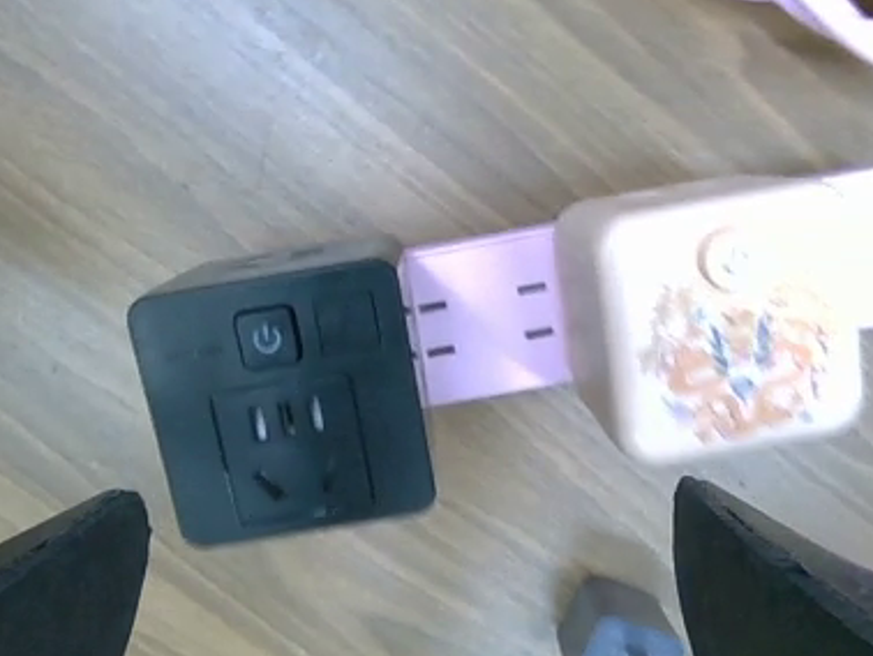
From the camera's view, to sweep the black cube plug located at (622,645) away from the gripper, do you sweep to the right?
Yes
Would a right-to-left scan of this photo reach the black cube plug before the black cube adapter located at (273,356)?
Yes
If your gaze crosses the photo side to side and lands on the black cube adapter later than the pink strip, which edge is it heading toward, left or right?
Left
